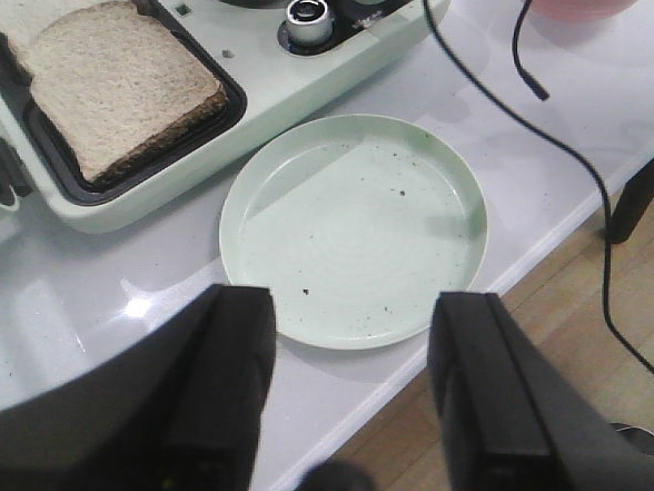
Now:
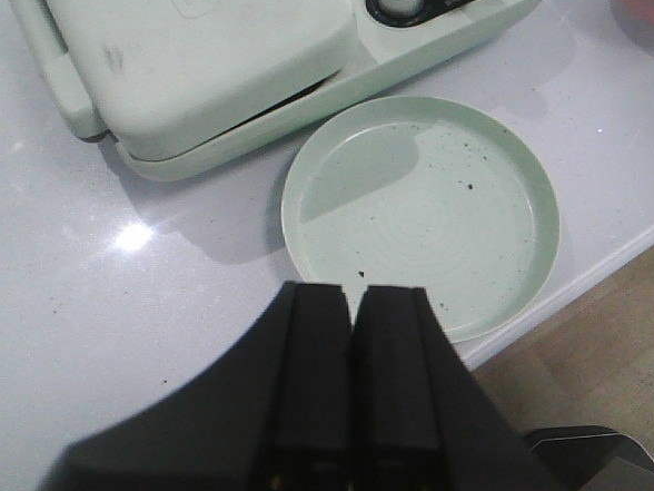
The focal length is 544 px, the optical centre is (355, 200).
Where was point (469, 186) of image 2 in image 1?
[402, 192]
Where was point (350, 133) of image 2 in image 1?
[283, 160]
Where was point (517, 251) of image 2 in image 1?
[452, 246]
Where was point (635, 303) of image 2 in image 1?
[628, 294]
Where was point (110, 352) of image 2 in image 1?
hidden
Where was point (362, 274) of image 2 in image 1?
[306, 291]
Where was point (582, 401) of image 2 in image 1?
[591, 400]
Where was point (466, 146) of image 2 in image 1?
[395, 156]
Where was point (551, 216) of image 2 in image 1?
[479, 209]
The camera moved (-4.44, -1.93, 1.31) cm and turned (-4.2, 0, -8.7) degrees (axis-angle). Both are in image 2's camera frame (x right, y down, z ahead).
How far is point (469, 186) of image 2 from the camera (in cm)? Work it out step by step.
Same point in image 1: (402, 192)
Lens distortion: small
Corrected for the turn = (402, 192) rotated by (4.2, 0, 8.7) degrees = (406, 159)
Parallax in x = 406 - 469 = -63 px
Pixels from centre = 406 - 355 = 51 px
Depth = (focal length * move right - pixels from centre * move ahead) / parallax = (544 * (-4.44) - 51 * 1.31) / (-63) = (-2415.36 - 66.81) / (-63) = -2482.17 / (-63) = 39.4 cm
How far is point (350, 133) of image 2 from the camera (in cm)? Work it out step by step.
Same point in image 1: (283, 160)
Lens distortion: small
Corrected for the turn = (283, 160) rotated by (4.2, 0, 8.7) degrees = (292, 109)
Parallax in x = 292 - 350 = -58 px
Pixels from centre = 292 - 355 = -63 px
Depth = (focal length * move right - pixels from centre * move ahead) / parallax = (544 * (-4.44) - (-63) * 1.31) / (-58) = (-2415.36 - (-82.53)) / (-58) = -2332.83 / (-58) = 40.2 cm
